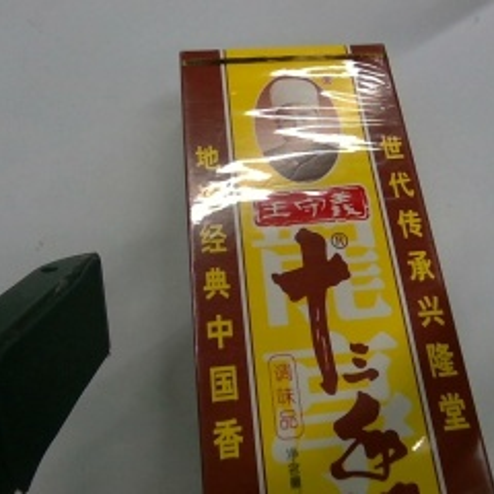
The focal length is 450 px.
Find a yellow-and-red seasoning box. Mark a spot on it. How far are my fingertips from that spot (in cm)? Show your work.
Where the fingertips would meet: at (301, 277), depth ≈ 11.4 cm
Yellow-and-red seasoning box: at (338, 408), depth ≈ 9.1 cm
Forward = object depth - fingertip depth = 9.1 - 11.4 = -2.3 cm
Right of the fingertips ≈ 0.6 cm
Down from the fingertips ≈ 2.5 cm
Total distance = √(forward² + right² + down²) = √((-2.3)² + 0.6² + 2.5²) = 3.4 cm
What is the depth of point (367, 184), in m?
0.11
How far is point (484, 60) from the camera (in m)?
0.16
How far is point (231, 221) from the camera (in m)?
0.11
